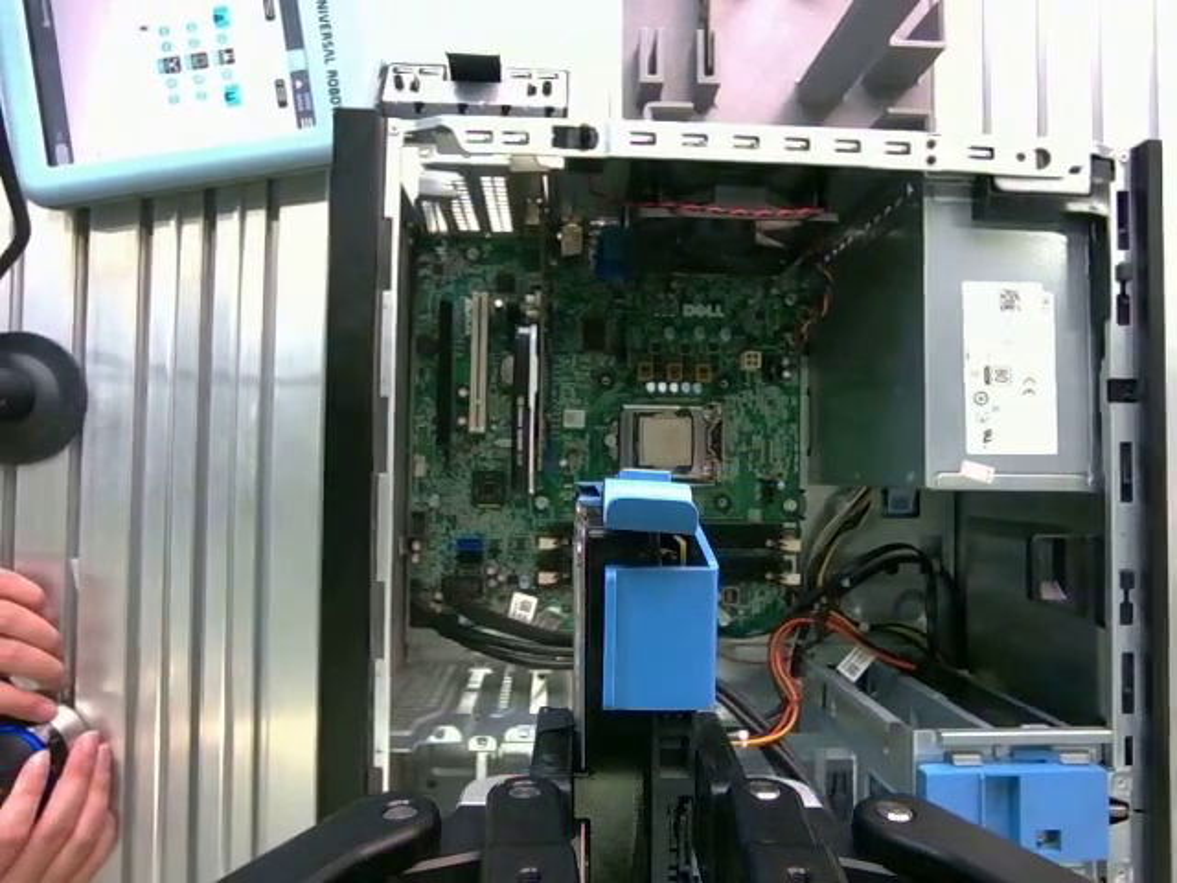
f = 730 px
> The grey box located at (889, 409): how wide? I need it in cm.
15.6
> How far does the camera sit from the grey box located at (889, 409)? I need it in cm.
35.8
